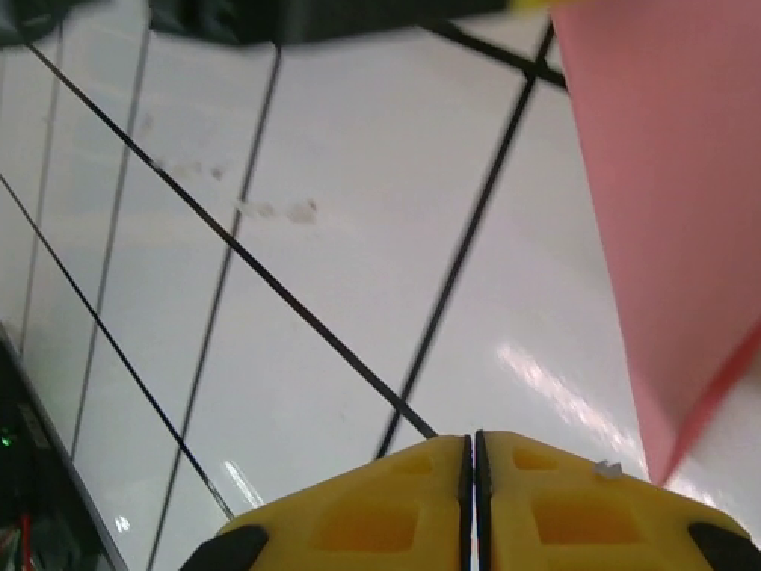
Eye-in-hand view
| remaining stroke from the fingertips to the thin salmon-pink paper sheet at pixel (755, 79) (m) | 0.04 |
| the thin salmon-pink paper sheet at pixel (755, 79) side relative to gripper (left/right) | right |
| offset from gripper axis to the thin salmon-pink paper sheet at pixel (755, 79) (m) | right: 0.05, up: 0.05 |
